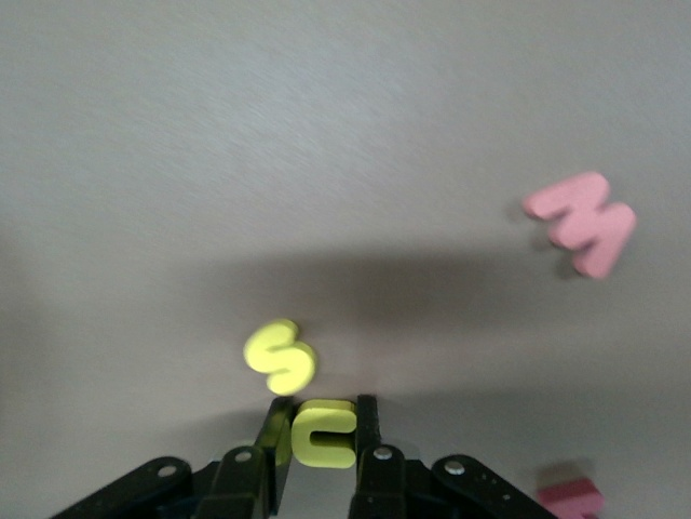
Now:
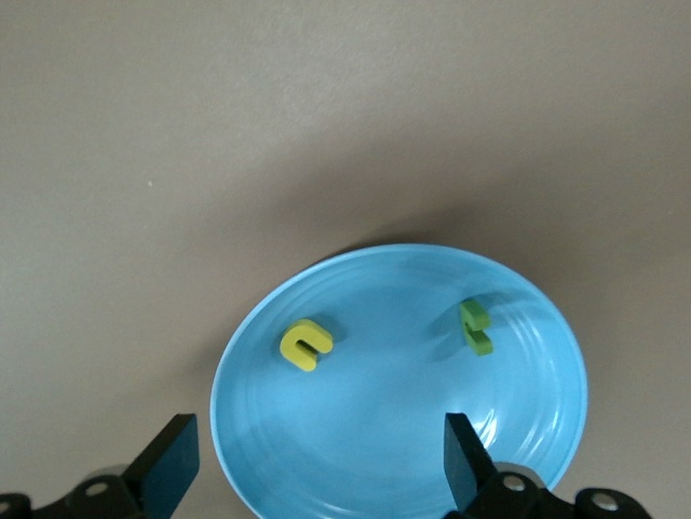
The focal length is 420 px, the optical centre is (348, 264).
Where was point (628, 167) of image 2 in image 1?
[96, 144]
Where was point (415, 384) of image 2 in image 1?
out of view
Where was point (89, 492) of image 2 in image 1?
on the gripper
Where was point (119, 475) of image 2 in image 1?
on the gripper
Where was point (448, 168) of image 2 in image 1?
out of view
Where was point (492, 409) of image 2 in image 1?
out of view
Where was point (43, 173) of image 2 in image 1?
out of view
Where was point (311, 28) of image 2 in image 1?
out of view
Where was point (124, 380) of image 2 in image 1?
out of view
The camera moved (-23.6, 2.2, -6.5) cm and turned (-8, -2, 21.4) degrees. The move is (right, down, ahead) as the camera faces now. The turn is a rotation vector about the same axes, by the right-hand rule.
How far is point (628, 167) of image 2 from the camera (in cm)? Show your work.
Match in image 1: (96, 144)
Lens distortion: small
With the camera's turn undone = (96, 144) rotated by (8, 2, -21.4) degrees = (70, 184)
Disparity in x = 70 − 628 = -558 px
Pixels from centre = 70 − 348 = -278 px
Depth = (focal length × move right − pixels from centre × move ahead) / disparity = (420 × (-23.6) − (-278) × (-6.5)) / (-558) = (-9912 − 1807) / (-558) = -11719 / (-558) = 21.0 cm
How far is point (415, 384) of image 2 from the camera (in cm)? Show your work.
Match in image 1: out of view, so can't triangulate
Estimated depth ≈ 23.4 cm
